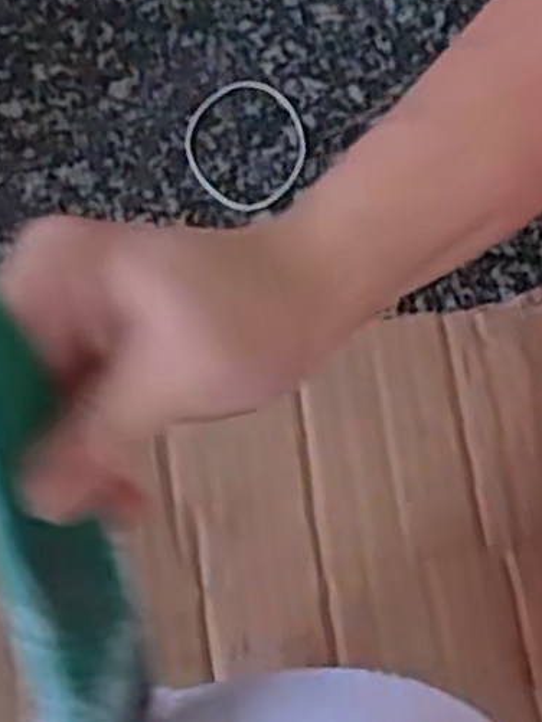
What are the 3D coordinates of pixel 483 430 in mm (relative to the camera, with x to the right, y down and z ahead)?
(81, 26, 429)

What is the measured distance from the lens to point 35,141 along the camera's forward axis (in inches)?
17.91

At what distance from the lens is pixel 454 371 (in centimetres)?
43.1

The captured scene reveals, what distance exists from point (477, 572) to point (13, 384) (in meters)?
0.226

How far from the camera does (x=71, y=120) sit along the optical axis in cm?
45.8

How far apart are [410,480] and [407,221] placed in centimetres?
16.4

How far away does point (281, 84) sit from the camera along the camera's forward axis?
0.470 meters

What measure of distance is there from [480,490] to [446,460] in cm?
1.7

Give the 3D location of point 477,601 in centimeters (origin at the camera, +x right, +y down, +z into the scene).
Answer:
(7.5, 8.7, 41.0)

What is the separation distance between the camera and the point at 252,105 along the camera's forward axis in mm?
465

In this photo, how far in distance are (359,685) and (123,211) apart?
0.233m

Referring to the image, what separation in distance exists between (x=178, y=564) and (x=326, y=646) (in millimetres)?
61

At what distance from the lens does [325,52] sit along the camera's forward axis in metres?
0.476

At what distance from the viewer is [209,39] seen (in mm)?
472

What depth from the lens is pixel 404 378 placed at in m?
0.428

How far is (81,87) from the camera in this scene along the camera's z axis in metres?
0.463

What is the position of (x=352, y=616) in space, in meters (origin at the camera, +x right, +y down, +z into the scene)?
(0.029, 0.092, 0.407)
